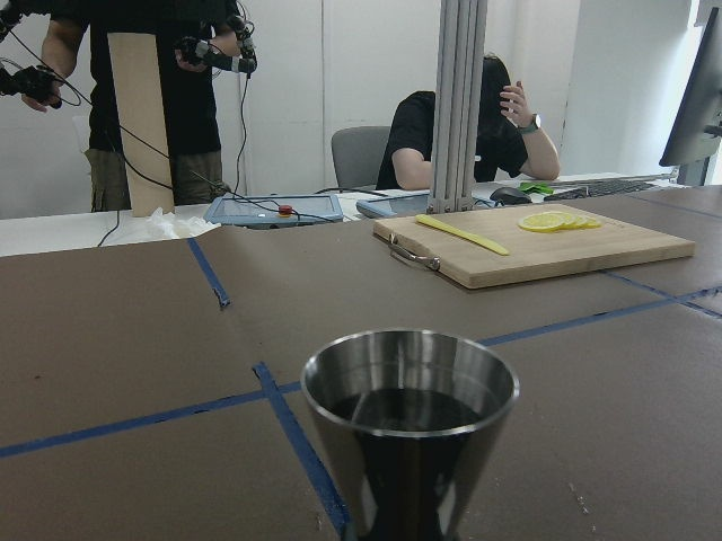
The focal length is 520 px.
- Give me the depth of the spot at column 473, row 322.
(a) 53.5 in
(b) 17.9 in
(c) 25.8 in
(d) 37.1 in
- (b)
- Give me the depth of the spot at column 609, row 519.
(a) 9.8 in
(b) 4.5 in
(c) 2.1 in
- (a)
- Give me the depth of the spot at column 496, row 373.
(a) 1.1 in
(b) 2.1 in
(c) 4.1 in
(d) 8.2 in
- (d)
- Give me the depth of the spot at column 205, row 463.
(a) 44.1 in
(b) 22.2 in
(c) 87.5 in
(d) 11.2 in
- (d)
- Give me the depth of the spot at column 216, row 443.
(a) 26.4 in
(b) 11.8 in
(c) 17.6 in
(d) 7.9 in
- (b)
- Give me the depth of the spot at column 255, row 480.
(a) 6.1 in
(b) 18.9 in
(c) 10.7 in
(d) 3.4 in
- (c)
